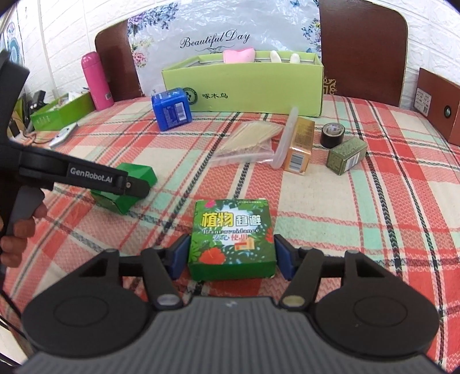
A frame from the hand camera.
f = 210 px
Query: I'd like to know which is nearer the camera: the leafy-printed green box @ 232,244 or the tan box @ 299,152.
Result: the leafy-printed green box
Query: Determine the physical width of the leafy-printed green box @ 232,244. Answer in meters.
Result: 0.052 meters
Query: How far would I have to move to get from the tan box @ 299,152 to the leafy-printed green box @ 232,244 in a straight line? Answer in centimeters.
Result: 12.8 centimeters
